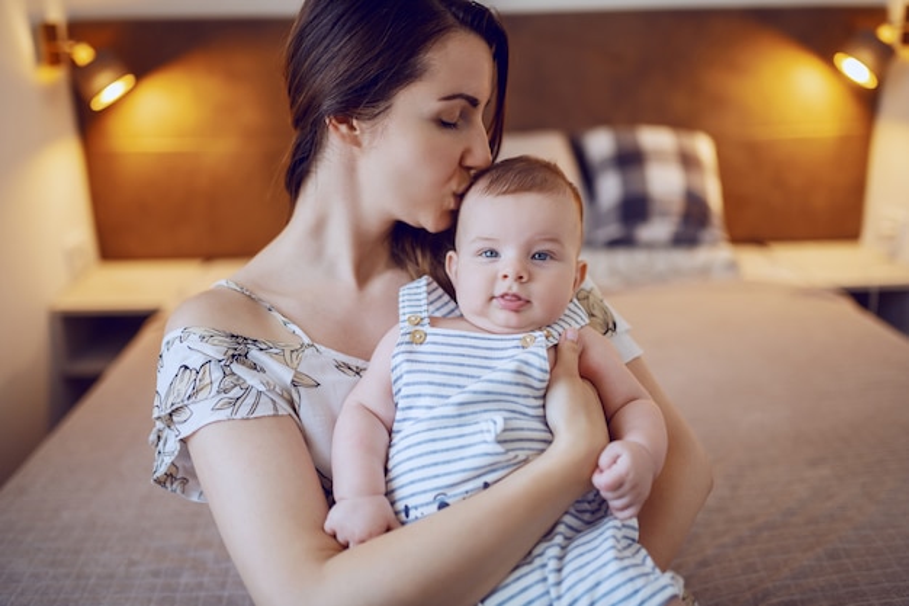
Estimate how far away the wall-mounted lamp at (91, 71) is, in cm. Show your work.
Opposite edges: (36, 25), (120, 97)
True span: about 35.0 cm
Span in pixels = sqrt((120 - 36)^2 + (97 - 25)^2) = 111 px
Focal length: about 820 px
Depth = focal length * true span / span in pixels = 820 * 35.0 / 111 = 258.6 cm
